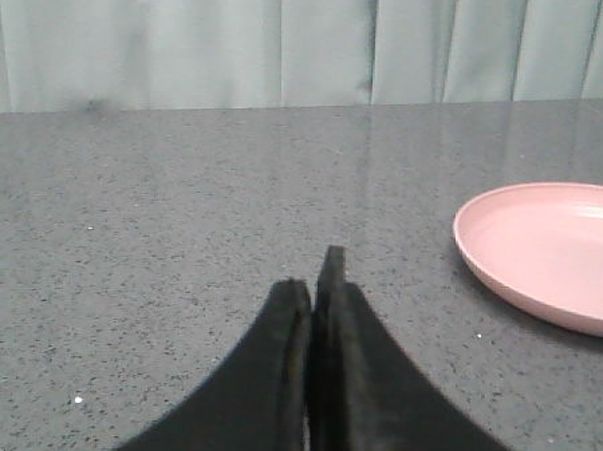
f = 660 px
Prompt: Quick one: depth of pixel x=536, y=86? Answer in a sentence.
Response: In camera coordinates, pixel x=536, y=86 has a depth of 84.8 centimeters.

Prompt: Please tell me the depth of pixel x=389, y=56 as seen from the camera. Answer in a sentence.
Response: The camera sees pixel x=389, y=56 at a depth of 80.0 centimeters.

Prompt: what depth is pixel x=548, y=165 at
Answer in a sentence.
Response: The distance from the camera to pixel x=548, y=165 comes out to 64.2 centimeters.

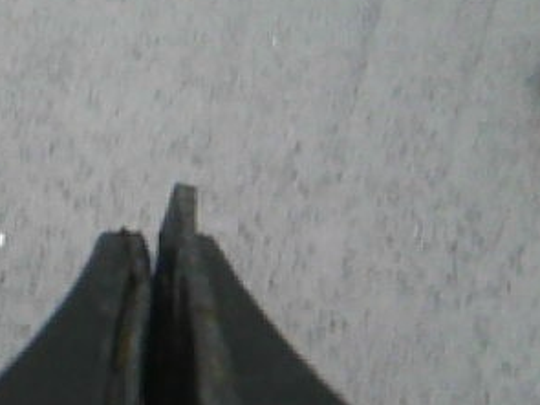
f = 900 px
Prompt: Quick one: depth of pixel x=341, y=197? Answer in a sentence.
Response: In camera coordinates, pixel x=341, y=197 has a depth of 30.0 centimeters.

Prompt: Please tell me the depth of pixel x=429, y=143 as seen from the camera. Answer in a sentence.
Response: The camera sees pixel x=429, y=143 at a depth of 34.6 centimeters.

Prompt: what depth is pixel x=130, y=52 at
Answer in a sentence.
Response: The distance from the camera to pixel x=130, y=52 comes out to 36.4 centimeters.

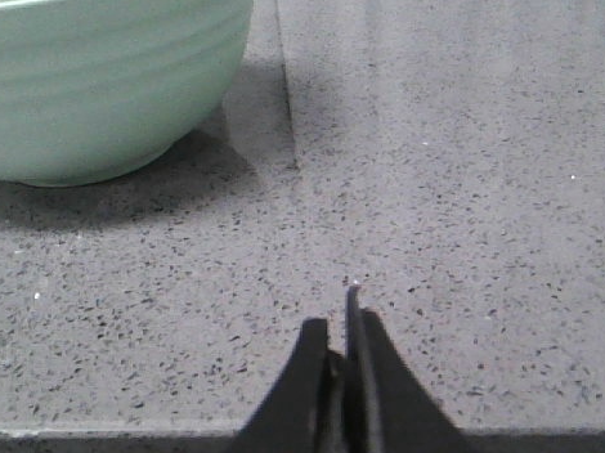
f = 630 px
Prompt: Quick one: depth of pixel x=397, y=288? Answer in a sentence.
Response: In camera coordinates, pixel x=397, y=288 has a depth of 22.0 centimeters.

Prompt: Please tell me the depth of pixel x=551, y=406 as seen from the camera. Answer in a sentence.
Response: The camera sees pixel x=551, y=406 at a depth of 17.5 centimeters.

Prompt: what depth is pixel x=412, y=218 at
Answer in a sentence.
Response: The distance from the camera to pixel x=412, y=218 comes out to 25.4 centimeters.

